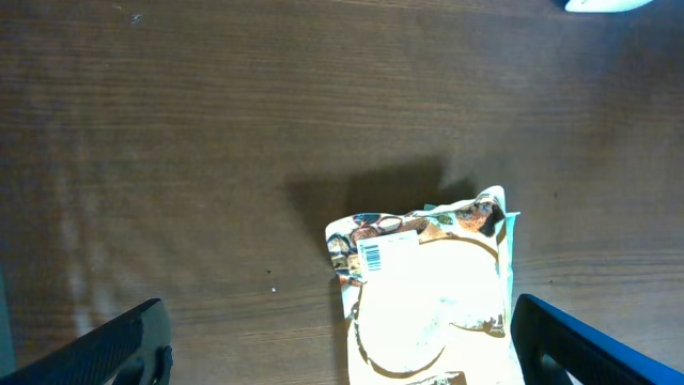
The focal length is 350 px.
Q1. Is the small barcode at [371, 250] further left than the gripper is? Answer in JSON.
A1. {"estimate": false}

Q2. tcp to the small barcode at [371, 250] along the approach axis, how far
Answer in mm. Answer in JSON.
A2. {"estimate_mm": 158}

